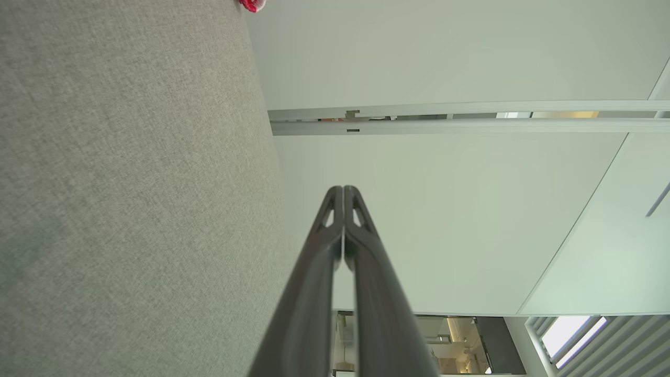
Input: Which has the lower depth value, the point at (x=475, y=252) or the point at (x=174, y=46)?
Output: The point at (x=174, y=46) is closer to the camera.
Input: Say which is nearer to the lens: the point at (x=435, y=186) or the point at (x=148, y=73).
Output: the point at (x=148, y=73)
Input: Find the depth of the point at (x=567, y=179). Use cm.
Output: Somewhere near 74 centimetres.
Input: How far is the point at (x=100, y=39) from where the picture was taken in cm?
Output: 14 centimetres or so.
